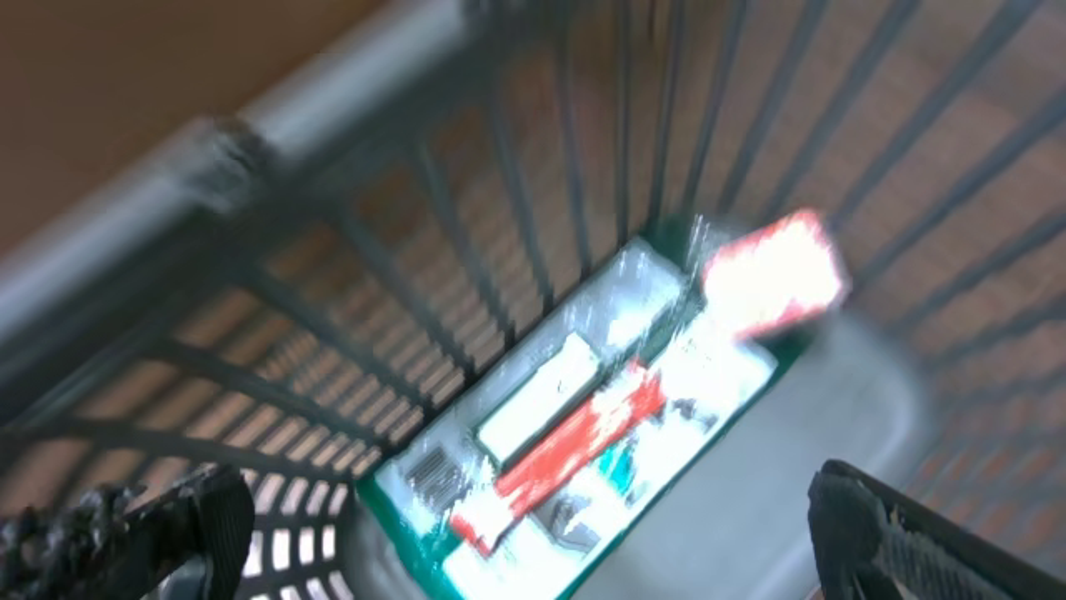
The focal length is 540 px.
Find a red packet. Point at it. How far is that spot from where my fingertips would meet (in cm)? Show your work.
Where the fingertips would meet: pixel (529, 492), depth ≈ 9.5 cm
Red packet: pixel (775, 277), depth ≈ 33.3 cm
Forward = object depth - fingertip depth = 33.3 - 9.5 = 23.8 cm
Right of the fingertips ≈ 15.0 cm
Down from the fingertips ≈ -4.9 cm
Total distance = sqrt(forward^2 + right^2 + down^2) = sqrt(23.8^2 + 15.0^2 + (-4.9)^2) = 28.6 cm
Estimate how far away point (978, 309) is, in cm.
27.9
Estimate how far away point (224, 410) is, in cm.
22.4
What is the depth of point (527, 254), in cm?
31.1
